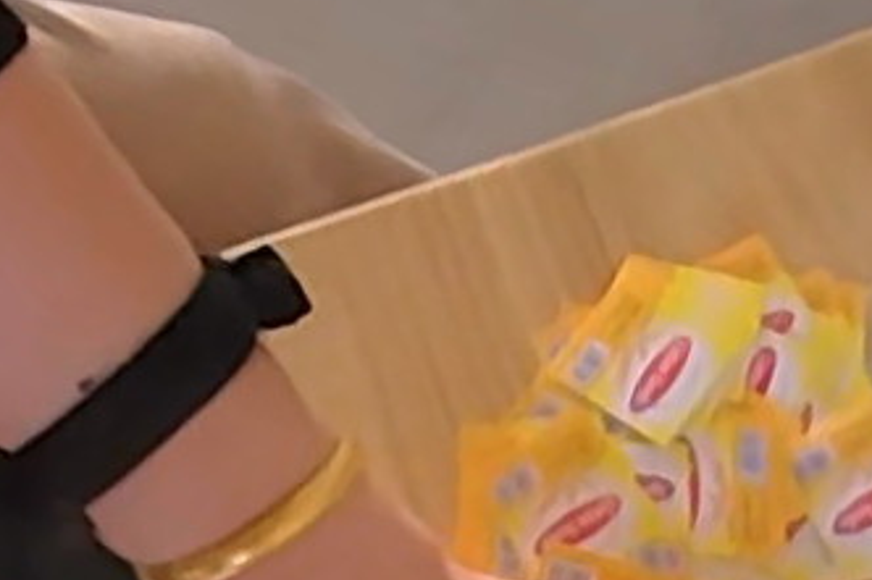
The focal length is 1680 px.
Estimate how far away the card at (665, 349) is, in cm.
51.0
